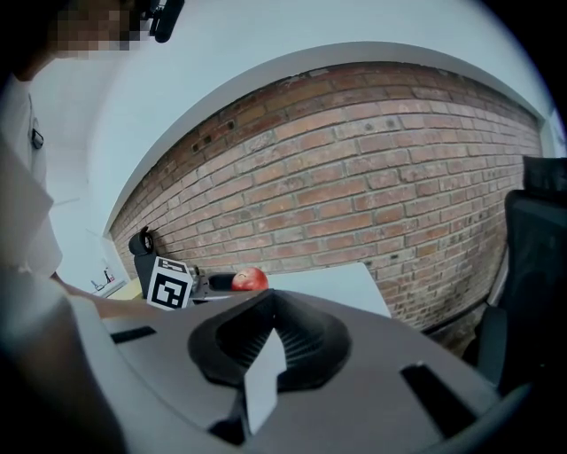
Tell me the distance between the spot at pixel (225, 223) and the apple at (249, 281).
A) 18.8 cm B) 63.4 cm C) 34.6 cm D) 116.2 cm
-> C)
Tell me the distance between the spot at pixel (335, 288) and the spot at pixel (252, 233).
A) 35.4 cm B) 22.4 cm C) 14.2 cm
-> A)
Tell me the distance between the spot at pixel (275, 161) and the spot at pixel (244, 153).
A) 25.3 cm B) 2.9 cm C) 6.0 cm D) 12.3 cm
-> D)
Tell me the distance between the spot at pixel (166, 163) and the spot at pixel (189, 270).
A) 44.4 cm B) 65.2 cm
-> B)
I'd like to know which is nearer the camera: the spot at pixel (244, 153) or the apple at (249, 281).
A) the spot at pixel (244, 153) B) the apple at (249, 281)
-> B)
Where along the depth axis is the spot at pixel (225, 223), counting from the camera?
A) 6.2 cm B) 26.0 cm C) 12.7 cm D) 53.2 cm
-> D)
